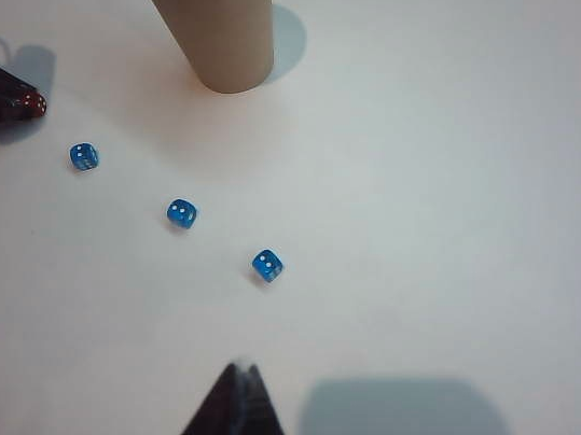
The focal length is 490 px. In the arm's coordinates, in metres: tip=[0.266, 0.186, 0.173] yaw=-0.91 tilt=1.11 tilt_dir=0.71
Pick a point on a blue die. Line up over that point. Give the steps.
Blue die: pixel (267, 265)
Where the gripper would land: (297, 430)
Offset right in the picture ≈ -0.015 m
Offset up in the picture ≈ 0.071 m
Picture right, in the arm's axes = (cos(yaw), sin(yaw)) = (cos(-0.91), sin(-0.91)) = (0.614, -0.790)
Picture up, in the arm's axes = (-sin(yaw), cos(yaw)) = (0.790, 0.614)
Move = offset right × picture right + offset up × picture up = -0.015 × (0.614, -0.790) + 0.071 × (0.790, 0.614) = (0.047, 0.055) m
Target = tip + move = (0.266, 0.186) + (0.047, 0.055) = (0.313, 0.241) m
Distance to move = √(0.047² + 0.055²) = 0.072 m
Already lined up (within 0.02 m)? 0.072 ≥ 0.02, so no
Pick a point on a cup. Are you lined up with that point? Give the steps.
Cup: pixel (218, 26)
Where the gripper would land: (297, 430)
Offset right in the picture ≈ -0.038 m
Offset up in the picture ≈ 0.180 m
Picture right, in the arm's axes = (cos(yaw), sin(yaw)) = (cos(-0.91), sin(-0.91)) = (0.614, -0.790)
Picture up, in the arm's axes = (-sin(yaw), cos(yaw)) = (0.790, 0.614)
Move = offset right × picture right + offset up × picture up = -0.038 × (0.614, -0.790) + 0.180 × (0.790, 0.614) = (0.119, 0.141) m
Target = tip + move = (0.266, 0.186) + (0.119, 0.141) = (0.385, 0.327) m
Distance to move = √(0.119² + 0.141²) = 0.185 m
Lined up (within 0.02 m)? 0.185 ≥ 0.02, so no
